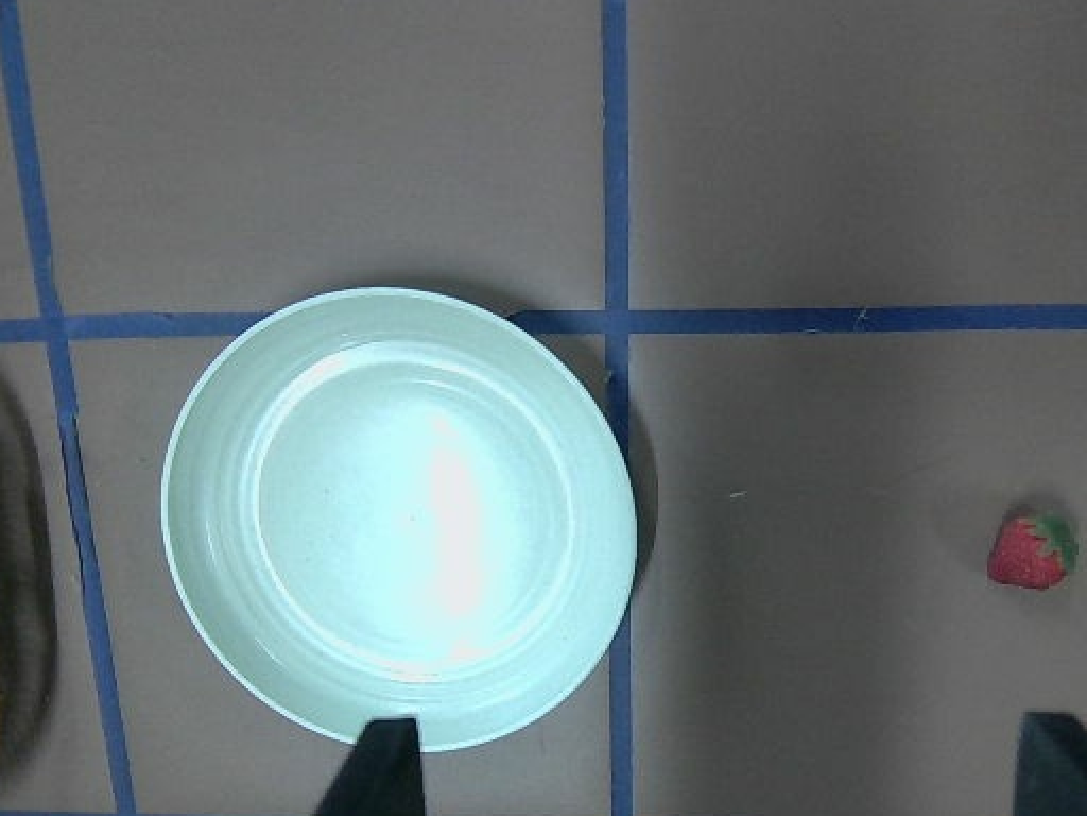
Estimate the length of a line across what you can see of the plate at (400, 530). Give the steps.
True span: about 19.6 cm
Edge pixels: (163, 491), (636, 543)
Span in pixels = sqrt((636 - 163)^2 + (543 - 491)^2) = 476 px
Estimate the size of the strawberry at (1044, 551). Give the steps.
True span: about 3.0 cm
Edge pixels: (996, 542), (1075, 558)
Span in pixels = sqrt((1075 - 996)^2 + (558 - 542)^2) = 81 px
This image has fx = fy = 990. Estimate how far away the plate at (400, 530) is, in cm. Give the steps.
Distance = focal length * true span / span in pixels = 990 * 19.6 / 476 = 40.8 cm
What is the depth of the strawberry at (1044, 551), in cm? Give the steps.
Distance = focal length * true span / span in pixels = 990 * 3.0 / 81 = 36.7 cm
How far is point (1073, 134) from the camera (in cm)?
38.2
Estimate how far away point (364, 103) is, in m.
0.389
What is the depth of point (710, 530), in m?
0.427
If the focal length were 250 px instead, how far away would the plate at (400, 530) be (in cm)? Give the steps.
Distance = focal length * true span / span in pixels = 250 * 19.6 / 476 = 10.3 cm
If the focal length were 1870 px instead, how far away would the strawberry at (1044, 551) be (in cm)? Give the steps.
Distance = focal length * true span / span in pixels = 1870 * 3.0 / 81 = 69.3 cm
